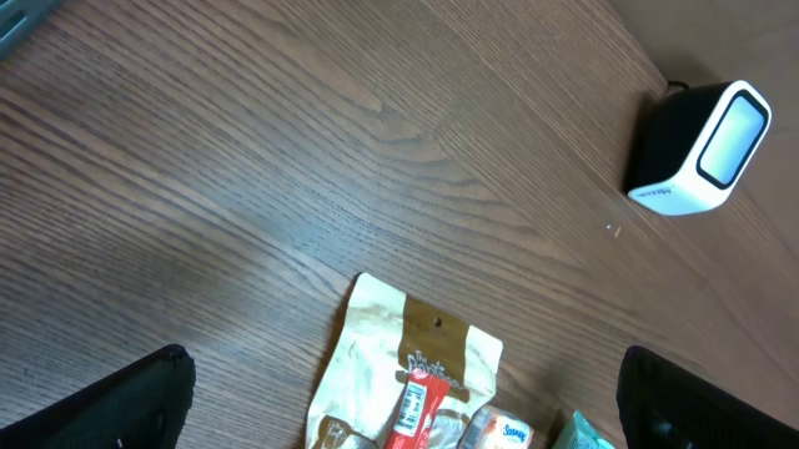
fingers to the barcode located at (406, 425) forward along the tool axis = 0.111m.
fingers to the beige snack bag located at (403, 336) forward along the tool axis = 0.153m.
Cam-frame gripper up/down to face the barcode located at (406, 425) = Down.
